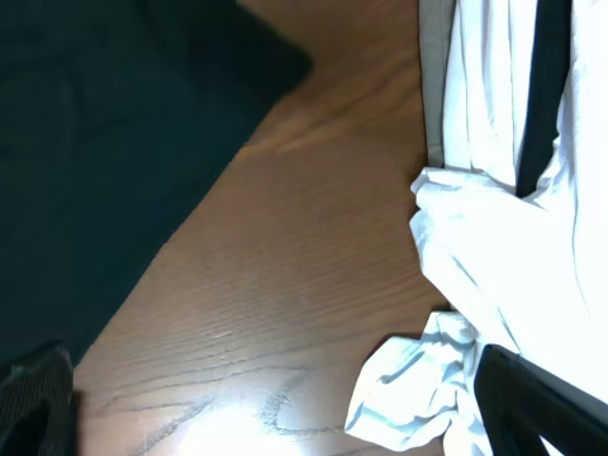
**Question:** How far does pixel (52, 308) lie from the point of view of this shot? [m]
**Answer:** 0.328 m

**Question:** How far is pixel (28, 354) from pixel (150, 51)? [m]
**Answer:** 0.277 m

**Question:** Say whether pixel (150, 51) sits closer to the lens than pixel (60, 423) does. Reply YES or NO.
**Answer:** NO

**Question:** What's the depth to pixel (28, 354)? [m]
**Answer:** 0.324 m

